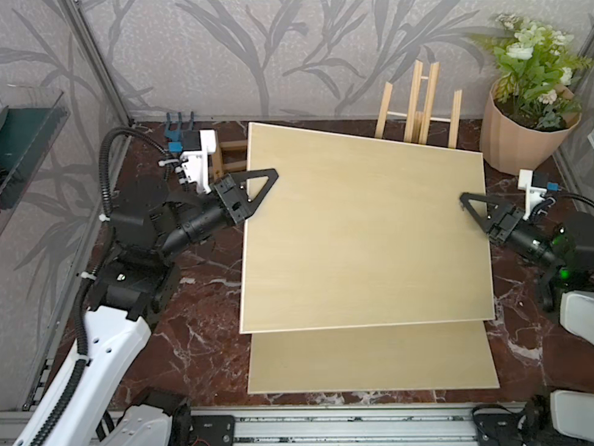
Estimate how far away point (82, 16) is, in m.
1.003
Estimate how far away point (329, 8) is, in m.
1.027
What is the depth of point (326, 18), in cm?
104.0
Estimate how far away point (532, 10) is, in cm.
103.1
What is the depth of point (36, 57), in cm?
90.3
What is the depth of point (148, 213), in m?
0.503
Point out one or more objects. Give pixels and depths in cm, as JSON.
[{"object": "green sheet in tray", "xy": [22, 147], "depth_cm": 68.5}]
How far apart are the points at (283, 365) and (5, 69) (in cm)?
73.9
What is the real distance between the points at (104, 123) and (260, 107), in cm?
41.2
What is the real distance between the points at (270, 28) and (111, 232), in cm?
67.7
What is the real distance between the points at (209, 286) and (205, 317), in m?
0.064
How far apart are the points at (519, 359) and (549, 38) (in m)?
0.637
